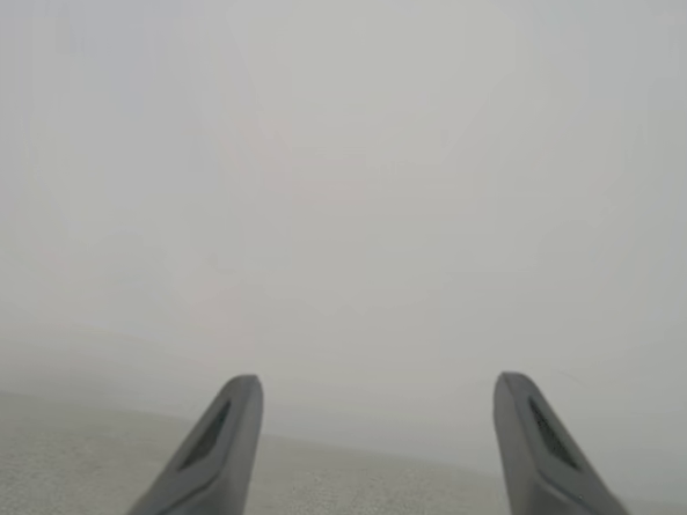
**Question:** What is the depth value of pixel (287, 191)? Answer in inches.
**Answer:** Around 22 inches

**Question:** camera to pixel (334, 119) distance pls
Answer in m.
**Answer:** Around 0.54 meters

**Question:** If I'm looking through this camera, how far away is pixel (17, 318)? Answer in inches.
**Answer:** Around 28 inches

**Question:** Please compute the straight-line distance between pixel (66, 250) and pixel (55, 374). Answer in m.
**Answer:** Around 0.16 meters

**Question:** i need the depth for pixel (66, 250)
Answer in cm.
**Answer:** Around 67 centimeters

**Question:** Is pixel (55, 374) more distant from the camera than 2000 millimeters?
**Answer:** No

